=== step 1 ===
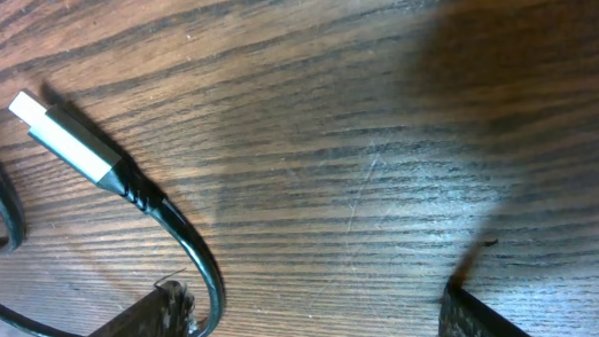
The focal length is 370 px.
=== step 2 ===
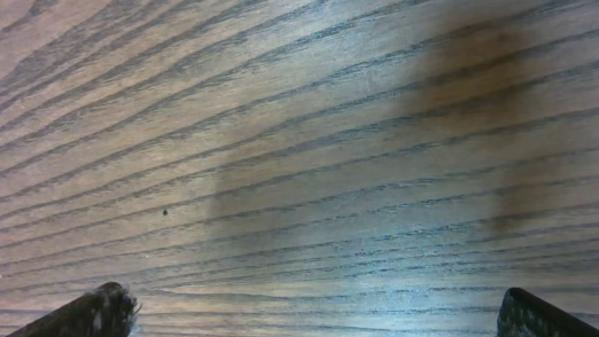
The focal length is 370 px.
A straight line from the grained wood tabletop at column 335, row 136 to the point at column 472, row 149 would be 4.0 centimetres long.
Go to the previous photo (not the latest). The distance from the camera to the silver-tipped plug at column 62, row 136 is 10.5 centimetres.
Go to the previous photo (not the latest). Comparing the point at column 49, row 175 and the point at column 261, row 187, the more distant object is the point at column 49, row 175.
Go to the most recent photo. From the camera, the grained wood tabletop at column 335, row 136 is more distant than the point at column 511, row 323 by 2.8 centimetres.
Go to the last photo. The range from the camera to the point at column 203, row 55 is 11.9 centimetres.
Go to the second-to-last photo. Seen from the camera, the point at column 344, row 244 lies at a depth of 9.8 centimetres.
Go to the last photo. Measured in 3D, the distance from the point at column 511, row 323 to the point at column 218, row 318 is 11.5 centimetres.
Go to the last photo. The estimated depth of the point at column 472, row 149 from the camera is 10.5 centimetres.
